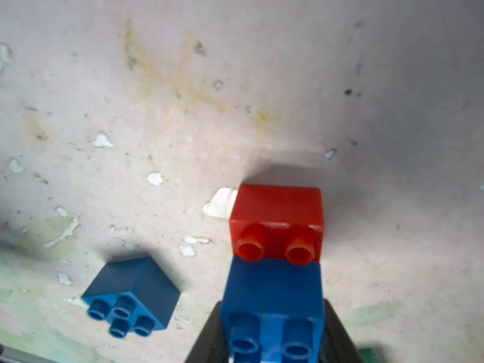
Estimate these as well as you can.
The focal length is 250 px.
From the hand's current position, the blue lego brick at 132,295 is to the left.
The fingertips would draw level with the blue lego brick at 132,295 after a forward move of 1.5 centimetres.
